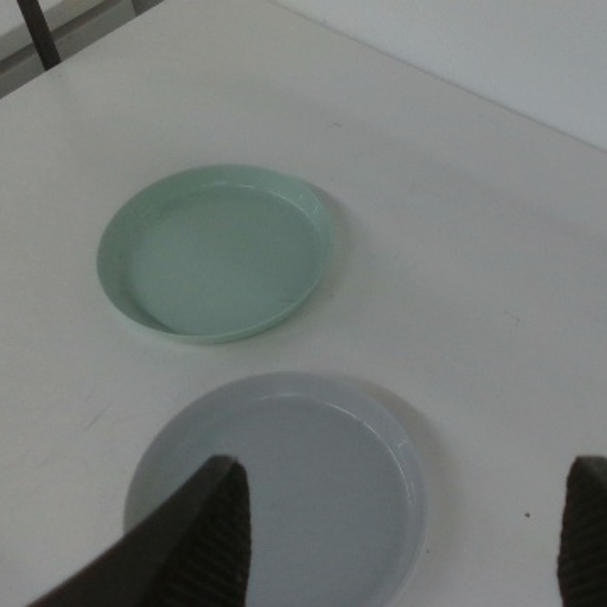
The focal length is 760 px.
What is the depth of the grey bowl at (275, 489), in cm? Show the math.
Real size ~ 18.5 cm
Opposite edges: (174, 417), (411, 565)
Size in pixels = sqrt((411 - 174)**2 + (565 - 417)**2) = 279 px
Distance = focal length * real size / size in pixels = 760 * 18.5 / 279 = 50.4 cm
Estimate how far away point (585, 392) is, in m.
0.535
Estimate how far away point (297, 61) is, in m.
0.754
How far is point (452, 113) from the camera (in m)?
0.703
